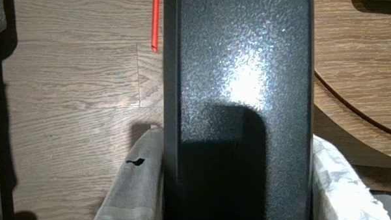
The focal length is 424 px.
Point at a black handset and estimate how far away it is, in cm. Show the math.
Pixel: (236, 56)
Opposite edges: (164, 152), (310, 152)
Size in the image = 310 - 164 = 146 px
Physical size ≈ 3.9 cm
Depth = focal length × physical size / size in the image = 424 × 3.9 / 146 = 11.3 cm
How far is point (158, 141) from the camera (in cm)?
12.7
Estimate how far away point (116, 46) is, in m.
0.872
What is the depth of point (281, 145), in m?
0.110
